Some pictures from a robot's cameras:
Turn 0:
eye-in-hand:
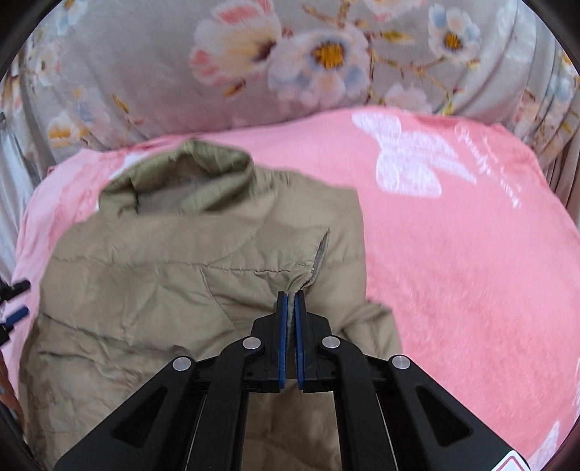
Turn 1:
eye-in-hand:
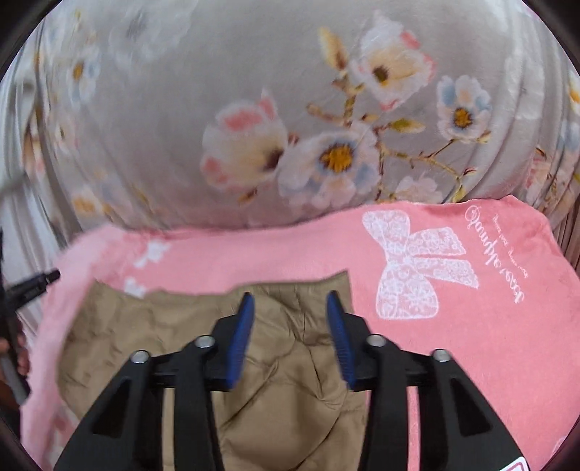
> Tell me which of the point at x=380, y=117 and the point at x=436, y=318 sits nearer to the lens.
The point at x=436, y=318.
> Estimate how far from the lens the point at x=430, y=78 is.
273 mm.
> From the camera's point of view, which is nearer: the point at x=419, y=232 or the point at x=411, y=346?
The point at x=411, y=346.
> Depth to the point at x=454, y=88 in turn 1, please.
274 mm.
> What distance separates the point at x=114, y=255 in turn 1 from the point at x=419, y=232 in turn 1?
779 mm.
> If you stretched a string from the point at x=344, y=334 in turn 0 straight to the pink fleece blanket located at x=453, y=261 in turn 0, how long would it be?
154 mm.
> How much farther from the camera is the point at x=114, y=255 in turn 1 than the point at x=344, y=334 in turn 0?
335 mm.
